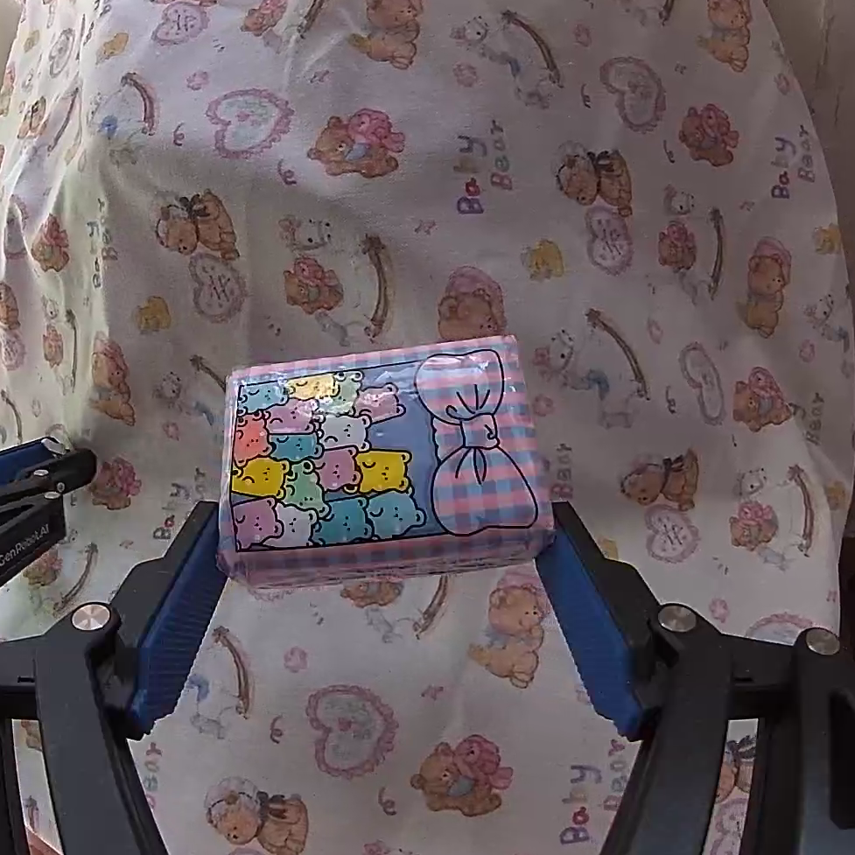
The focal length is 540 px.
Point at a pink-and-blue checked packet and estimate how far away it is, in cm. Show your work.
Position in the image: (367, 465)
Opposite edges: (221, 485), (535, 446)
Apparent size = √((535 - 221)² + (485 - 446)²) = 316 px
Real size ≈ 6.8 cm
Distance = focal length × real size / apparent size = 540 × 6.8 / 316 = 11.6 cm
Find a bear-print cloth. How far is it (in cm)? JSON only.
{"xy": [392, 61], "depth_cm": 18.3}
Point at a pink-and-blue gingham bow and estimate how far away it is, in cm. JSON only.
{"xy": [480, 484], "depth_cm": 10.7}
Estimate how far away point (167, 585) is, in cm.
8.1
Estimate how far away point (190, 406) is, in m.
0.23
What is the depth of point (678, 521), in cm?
20.0
